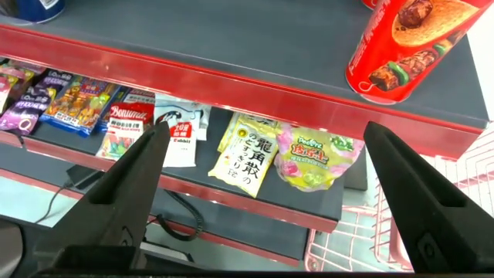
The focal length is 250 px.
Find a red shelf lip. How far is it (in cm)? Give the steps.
Pixel: (311, 109)
Edge pixels: (234, 109), (241, 76)
Size in pixels = sqrt((241 - 234)^2 + (109 - 76)^2) = 34 px
Actual size: about 3.6 cm
Distance from the camera = focal length * actual size / size in pixels = 250 * 3.6 / 34 = 26.5 cm
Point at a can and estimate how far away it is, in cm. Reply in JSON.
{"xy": [415, 29], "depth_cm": 17.2}
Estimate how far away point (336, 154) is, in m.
0.494
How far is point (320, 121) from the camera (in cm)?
26.0
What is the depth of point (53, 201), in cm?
108.7
